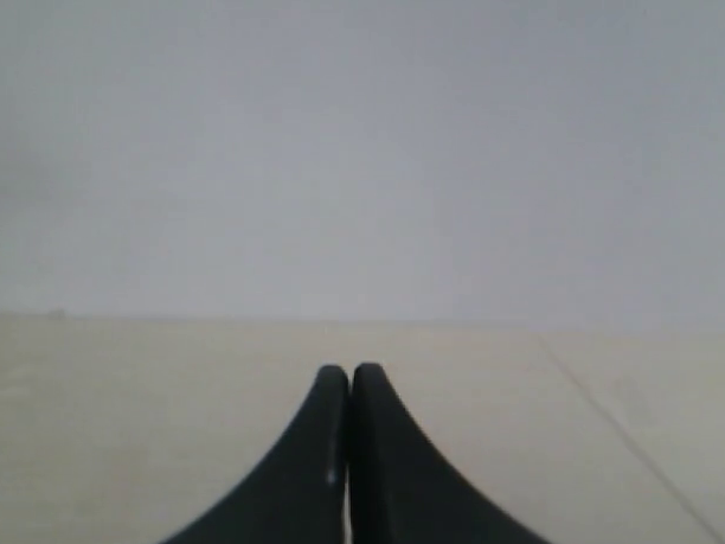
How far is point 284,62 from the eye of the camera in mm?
602

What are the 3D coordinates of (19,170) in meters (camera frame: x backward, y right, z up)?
(-0.613, -0.362, 0.108)

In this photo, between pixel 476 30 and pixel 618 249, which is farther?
pixel 618 249

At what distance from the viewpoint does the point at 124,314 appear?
2.287 ft

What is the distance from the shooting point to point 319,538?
0.208 feet

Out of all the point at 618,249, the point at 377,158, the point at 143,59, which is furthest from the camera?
the point at 618,249

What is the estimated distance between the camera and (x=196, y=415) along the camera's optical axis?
21.63 inches

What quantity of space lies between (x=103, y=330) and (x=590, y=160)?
0.60 m

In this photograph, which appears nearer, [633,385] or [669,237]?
[633,385]

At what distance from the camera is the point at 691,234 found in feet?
2.45

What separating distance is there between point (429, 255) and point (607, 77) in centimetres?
28.0

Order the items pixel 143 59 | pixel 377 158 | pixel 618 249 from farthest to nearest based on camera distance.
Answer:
pixel 618 249
pixel 377 158
pixel 143 59

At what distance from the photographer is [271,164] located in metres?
0.64

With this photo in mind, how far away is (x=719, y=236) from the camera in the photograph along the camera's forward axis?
75.3 centimetres

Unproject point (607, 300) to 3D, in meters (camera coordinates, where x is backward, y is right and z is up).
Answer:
(-0.774, 0.319, -0.037)

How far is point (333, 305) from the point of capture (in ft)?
2.39

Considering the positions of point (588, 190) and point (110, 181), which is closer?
point (110, 181)

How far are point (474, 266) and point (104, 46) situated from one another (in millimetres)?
476

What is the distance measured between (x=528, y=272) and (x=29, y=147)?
23.17 inches

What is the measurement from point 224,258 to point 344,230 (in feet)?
0.47

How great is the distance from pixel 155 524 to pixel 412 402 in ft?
0.89

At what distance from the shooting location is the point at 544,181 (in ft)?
2.27

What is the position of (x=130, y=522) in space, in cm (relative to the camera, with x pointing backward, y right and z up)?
(-42.8, -16.6, -17.9)
